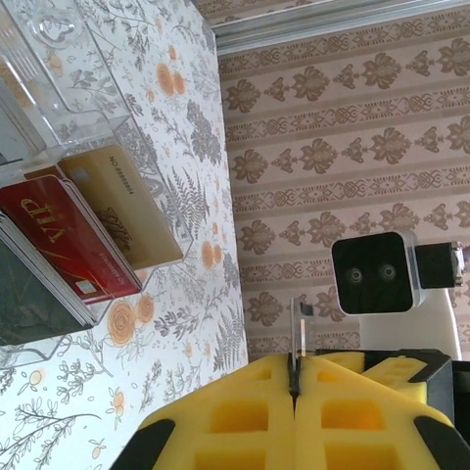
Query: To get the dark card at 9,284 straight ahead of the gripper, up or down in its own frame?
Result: In the end effector's frame, pointing straight at the dark card at 9,284 requires the gripper to move down.
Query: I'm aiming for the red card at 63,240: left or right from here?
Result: Aligning the TCP with the red card at 63,240 requires a shift to the left.
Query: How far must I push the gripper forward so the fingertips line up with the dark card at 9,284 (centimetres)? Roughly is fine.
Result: To be level with the dark card at 9,284, the gripper must still advance 9 cm.
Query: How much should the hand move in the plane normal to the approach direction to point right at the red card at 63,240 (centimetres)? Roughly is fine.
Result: To line the gripper up with the red card at 63,240 in its own frame, it should move 12 cm to the left and 2 cm down.
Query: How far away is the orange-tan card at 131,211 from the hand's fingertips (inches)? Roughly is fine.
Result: Measured at the fingertips, my distance to the orange-tan card at 131,211 is 7 in.
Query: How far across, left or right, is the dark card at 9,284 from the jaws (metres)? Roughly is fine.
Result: In the left-right direction, the dark card at 9,284 is displaced from the claw by 0.14 m to the left.
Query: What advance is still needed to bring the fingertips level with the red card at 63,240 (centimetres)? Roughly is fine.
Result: For the fingertips to be even with the red card at 63,240, the arm must advance 12 cm.
